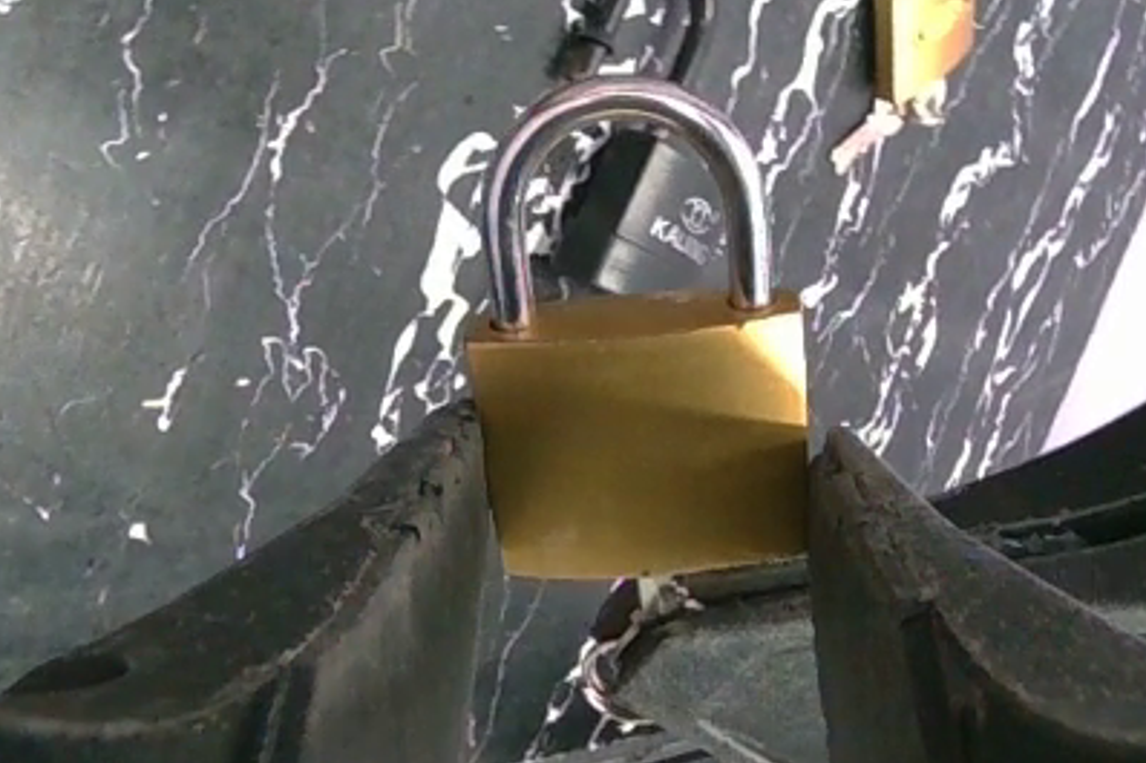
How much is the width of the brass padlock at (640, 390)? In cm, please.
roughly 3.7 cm

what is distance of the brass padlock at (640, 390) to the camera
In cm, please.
roughly 13.5 cm

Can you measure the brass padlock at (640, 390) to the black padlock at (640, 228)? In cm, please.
roughly 23.0 cm

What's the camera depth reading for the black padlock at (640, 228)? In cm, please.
roughly 36.3 cm

